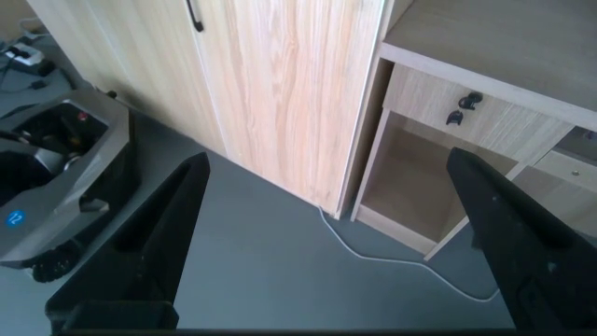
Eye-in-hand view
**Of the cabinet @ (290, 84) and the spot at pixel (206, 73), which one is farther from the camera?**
The spot at pixel (206, 73).

